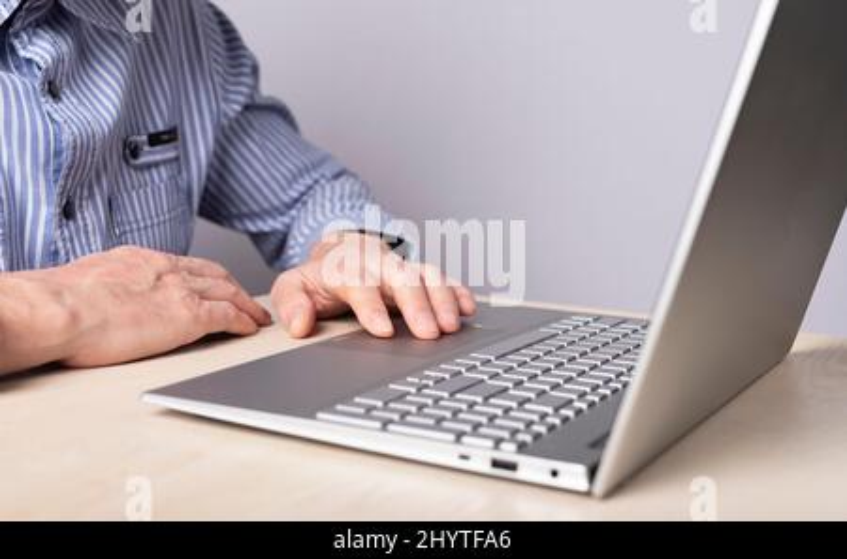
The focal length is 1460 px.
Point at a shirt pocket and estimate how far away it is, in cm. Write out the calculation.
Position in the image: (153, 194)
Edge pixels: (149, 134), (155, 249)
Apparent span = √((155 - 149)² + (249 - 134)²) = 115 px
Actual span ≈ 12.3 cm
Distance = focal length · actual span / apparent span = 1460 · 12.3 / 115 = 156.2 cm
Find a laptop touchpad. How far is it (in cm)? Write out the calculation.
Position in the image: (415, 343)
Edge pixels: (330, 345), (501, 335)
Apparent span = √((501 - 330)² + (345 - 335)²) = 171 px
Actual span ≈ 13.5 cm
Distance = focal length · actual span / apparent span = 1460 · 13.5 / 171 = 115.3 cm
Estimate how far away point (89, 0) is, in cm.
144.8
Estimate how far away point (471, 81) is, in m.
2.070
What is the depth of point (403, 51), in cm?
208.7
